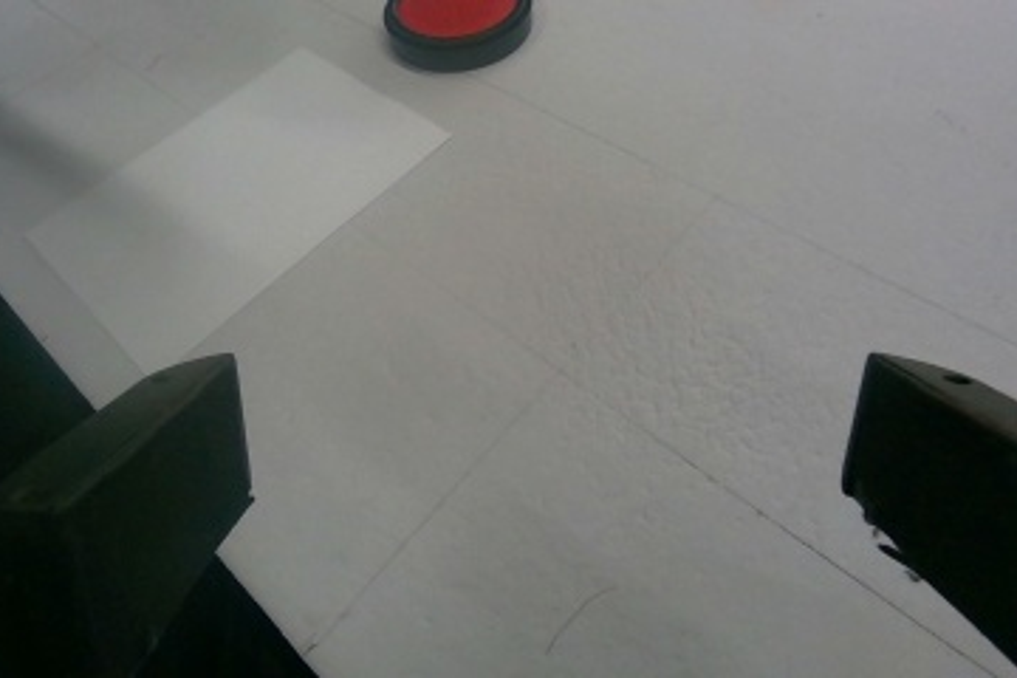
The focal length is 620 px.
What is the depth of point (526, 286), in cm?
21.2
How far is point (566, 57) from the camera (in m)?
0.272
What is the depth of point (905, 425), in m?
0.082
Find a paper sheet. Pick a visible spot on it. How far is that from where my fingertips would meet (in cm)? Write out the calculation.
Where the fingertips would meet: at (536, 373), depth: about 11.2 cm
Paper sheet: at (244, 199), depth: about 24.8 cm
Forward = object depth - fingertip depth = 24.8 - 11.2 = 13.6 cm
Right of the fingertips: about -10.7 cm
Down from the fingertips: about -6.3 cm
Total distance = sqrt(forward^2 + right^2 + down^2) = sqrt(13.6^2 + (-10.7)^2 + (-6.3)^2) = 18.4 cm
